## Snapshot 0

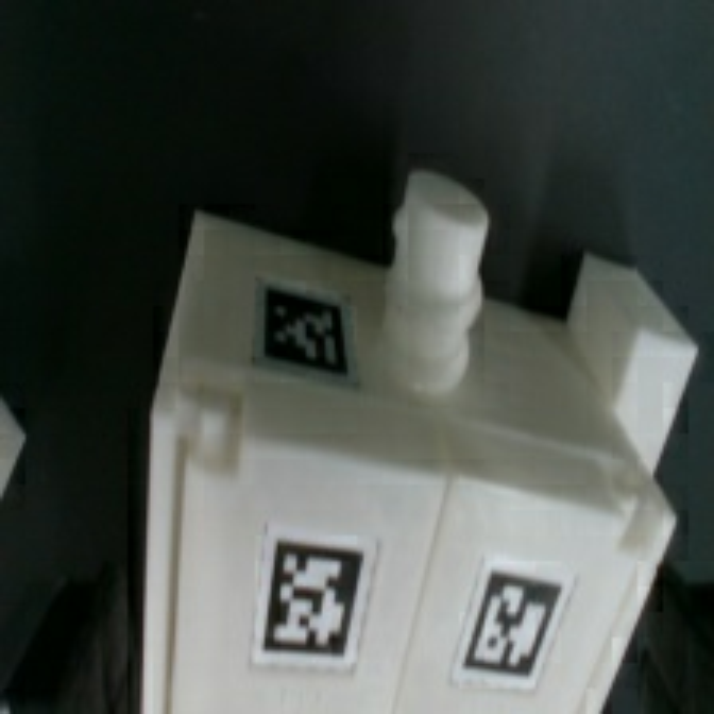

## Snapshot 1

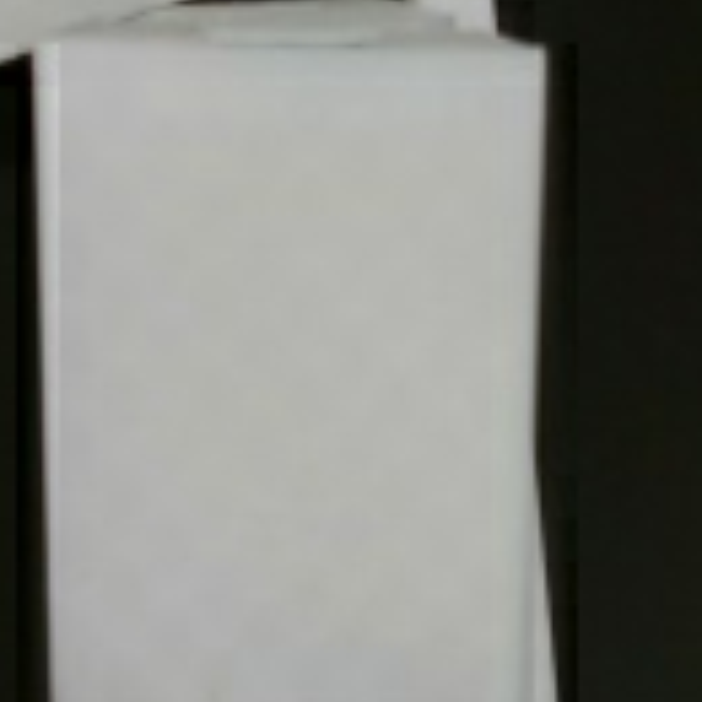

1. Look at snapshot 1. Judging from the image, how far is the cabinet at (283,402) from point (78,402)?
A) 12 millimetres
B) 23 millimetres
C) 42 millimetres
B) 23 millimetres
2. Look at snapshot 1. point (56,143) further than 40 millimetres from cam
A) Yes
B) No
A) Yes
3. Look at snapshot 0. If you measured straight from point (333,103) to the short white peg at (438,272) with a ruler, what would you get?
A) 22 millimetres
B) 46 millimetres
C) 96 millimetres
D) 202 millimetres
B) 46 millimetres
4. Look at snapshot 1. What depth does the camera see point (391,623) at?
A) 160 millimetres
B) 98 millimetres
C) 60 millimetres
B) 98 millimetres
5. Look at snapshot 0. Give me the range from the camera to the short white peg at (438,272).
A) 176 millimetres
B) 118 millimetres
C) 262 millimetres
B) 118 millimetres
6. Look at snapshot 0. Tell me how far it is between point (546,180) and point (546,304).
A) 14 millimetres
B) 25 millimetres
B) 25 millimetres
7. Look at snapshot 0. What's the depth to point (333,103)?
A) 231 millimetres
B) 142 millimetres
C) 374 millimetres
B) 142 millimetres
